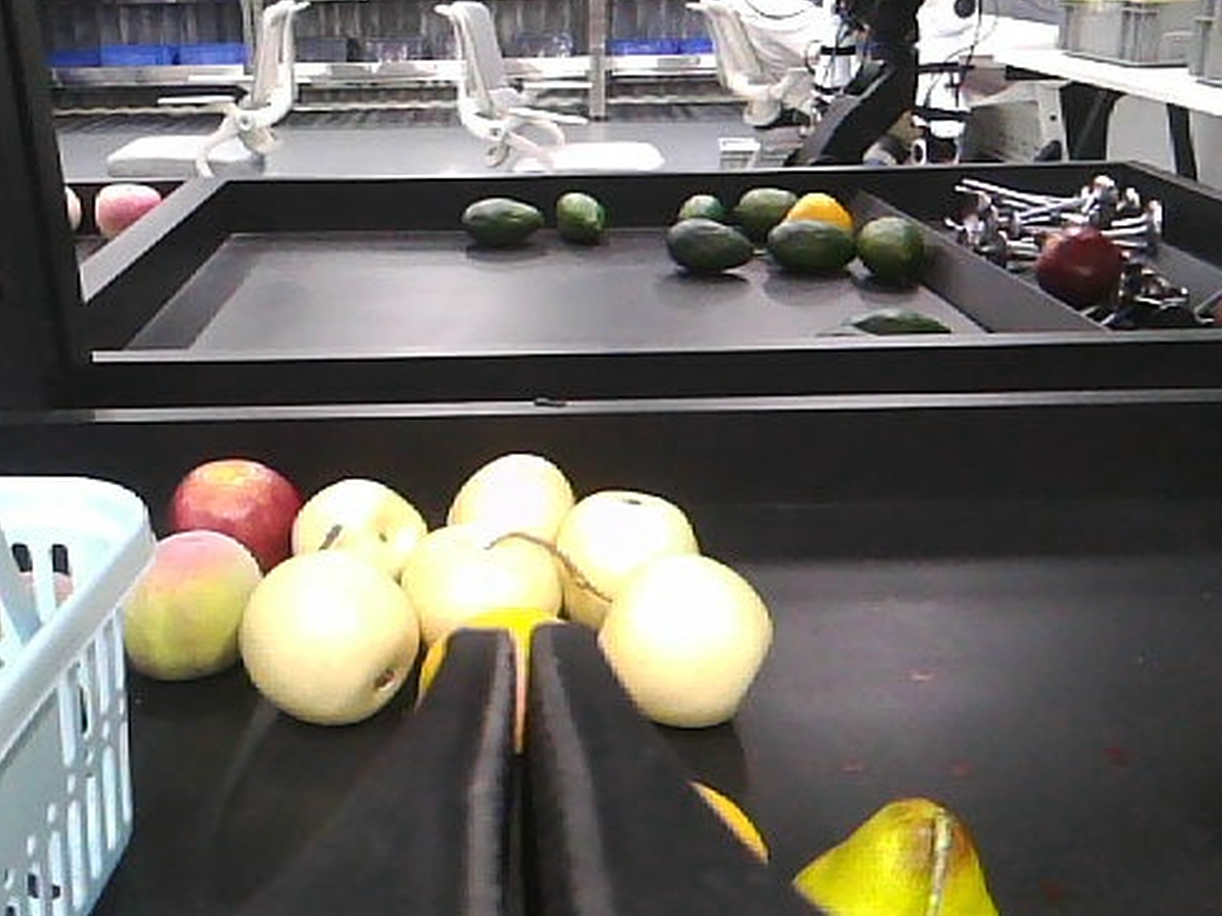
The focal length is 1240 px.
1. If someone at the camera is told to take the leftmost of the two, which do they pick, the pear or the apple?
the apple
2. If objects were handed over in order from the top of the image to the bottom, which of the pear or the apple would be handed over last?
the pear
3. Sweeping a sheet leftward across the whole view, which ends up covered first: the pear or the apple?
the pear
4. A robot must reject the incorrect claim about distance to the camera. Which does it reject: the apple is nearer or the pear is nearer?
the apple is nearer
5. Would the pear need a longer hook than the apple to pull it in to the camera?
no
